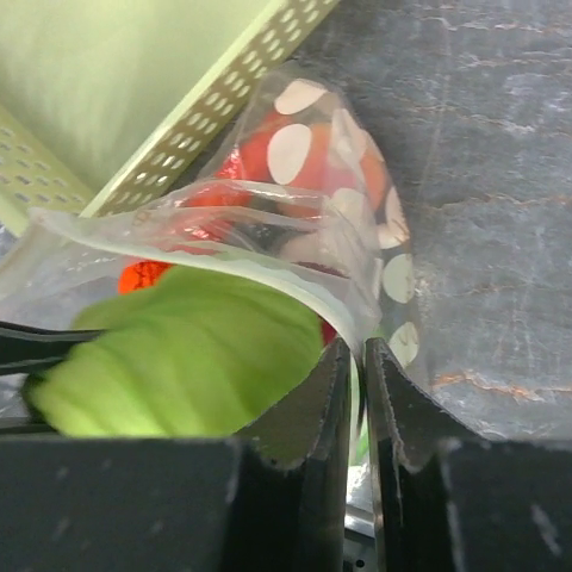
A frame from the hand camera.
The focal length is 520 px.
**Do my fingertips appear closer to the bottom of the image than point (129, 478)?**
No

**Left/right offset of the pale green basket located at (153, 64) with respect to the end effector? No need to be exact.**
Left by 133 mm

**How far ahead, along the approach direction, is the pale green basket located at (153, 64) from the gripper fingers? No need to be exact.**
235 mm

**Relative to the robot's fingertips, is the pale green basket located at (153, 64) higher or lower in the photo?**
Higher

